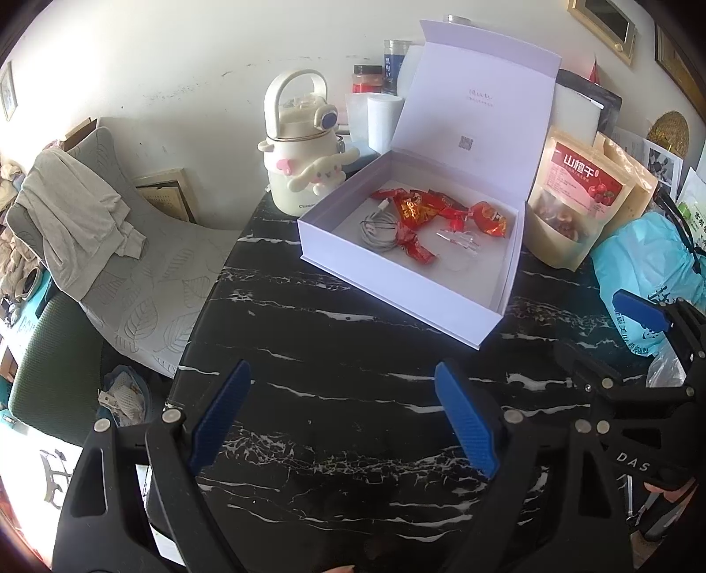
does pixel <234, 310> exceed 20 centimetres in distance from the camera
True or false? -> true
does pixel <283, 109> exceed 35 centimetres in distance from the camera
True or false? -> false
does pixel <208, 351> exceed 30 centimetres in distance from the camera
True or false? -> false
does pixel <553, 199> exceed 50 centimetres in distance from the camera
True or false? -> false
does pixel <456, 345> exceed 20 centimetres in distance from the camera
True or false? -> true
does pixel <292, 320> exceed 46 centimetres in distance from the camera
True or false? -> false
